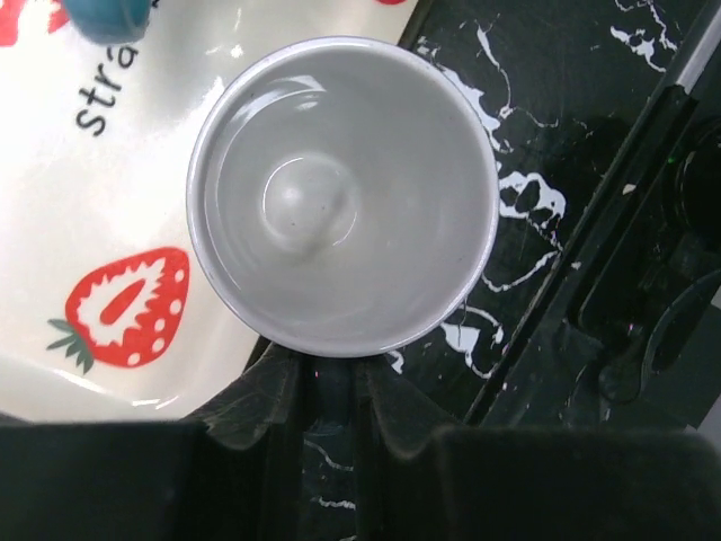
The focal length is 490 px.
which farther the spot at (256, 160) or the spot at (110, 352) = spot at (110, 352)
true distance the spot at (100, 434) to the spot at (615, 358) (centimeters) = 28
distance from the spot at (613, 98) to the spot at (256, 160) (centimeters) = 20
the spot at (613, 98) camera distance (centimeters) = 25
